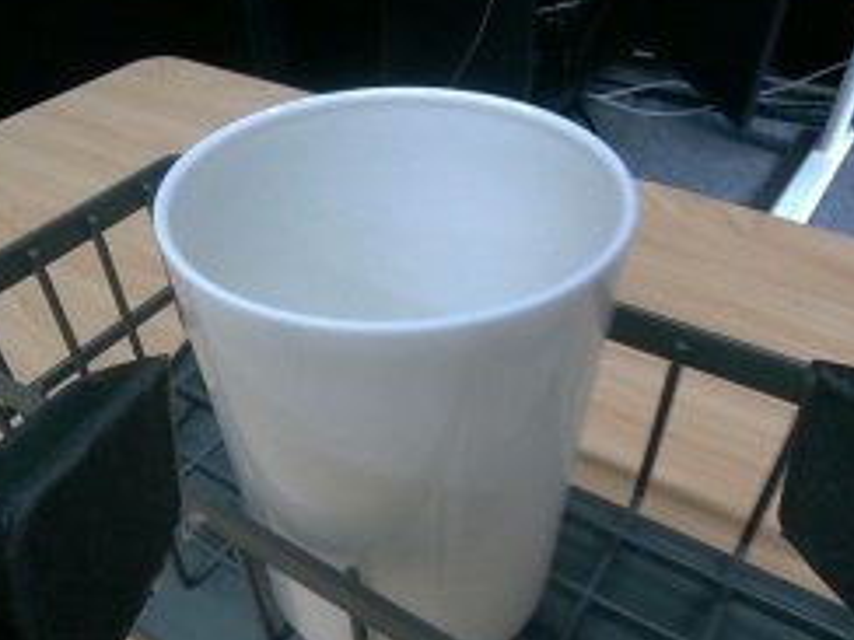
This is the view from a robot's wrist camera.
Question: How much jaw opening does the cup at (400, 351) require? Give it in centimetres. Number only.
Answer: 6.2

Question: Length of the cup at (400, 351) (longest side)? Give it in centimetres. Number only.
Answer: 8.7

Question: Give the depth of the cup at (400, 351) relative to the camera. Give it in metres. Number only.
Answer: 0.094

